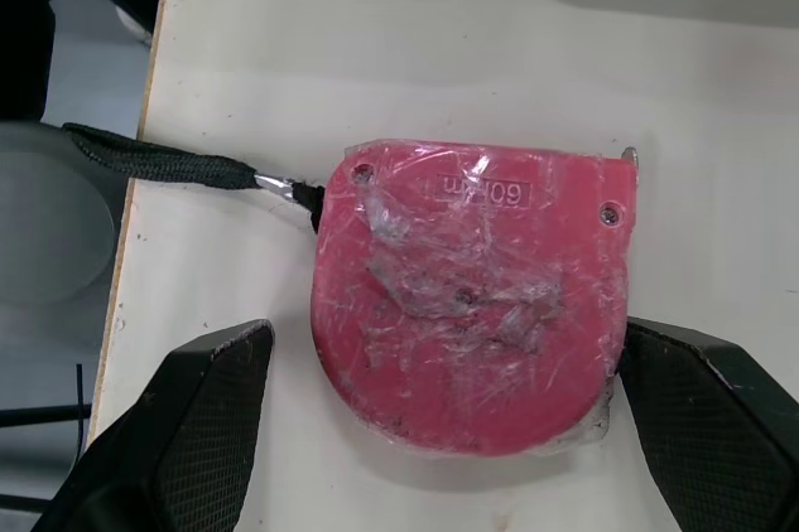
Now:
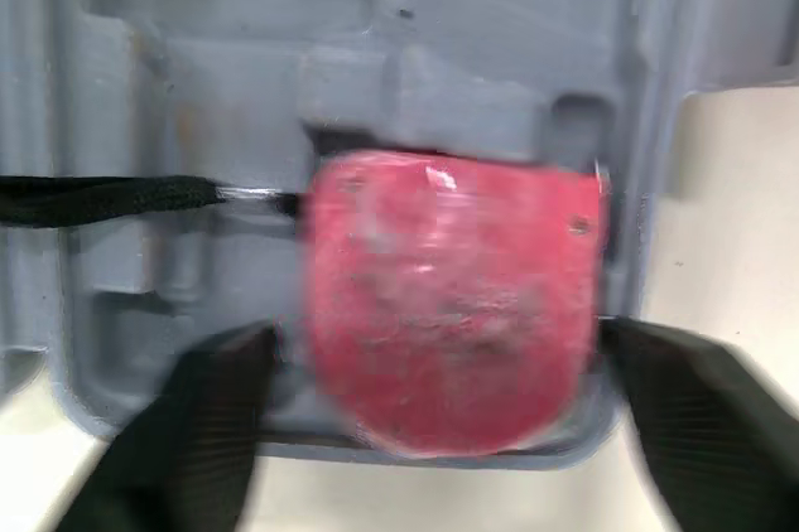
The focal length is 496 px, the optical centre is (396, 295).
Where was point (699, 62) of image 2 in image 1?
out of view
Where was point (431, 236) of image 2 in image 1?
moved
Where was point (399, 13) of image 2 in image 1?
out of view
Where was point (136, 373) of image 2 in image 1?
out of view
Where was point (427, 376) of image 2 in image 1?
moved
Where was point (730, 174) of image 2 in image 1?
out of view
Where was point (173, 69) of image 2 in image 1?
out of view
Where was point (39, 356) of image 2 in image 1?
out of view
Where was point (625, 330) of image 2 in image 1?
on the gripper
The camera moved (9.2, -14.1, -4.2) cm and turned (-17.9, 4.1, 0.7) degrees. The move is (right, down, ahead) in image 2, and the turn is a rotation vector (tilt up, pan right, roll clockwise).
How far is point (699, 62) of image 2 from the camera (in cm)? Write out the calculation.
In image 1: out of view, so can't triangulate
Depth by eye: about 8.9 cm
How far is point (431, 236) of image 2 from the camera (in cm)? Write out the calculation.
In image 1: it moved, so can't triangulate
Depth by eye: about 8.6 cm
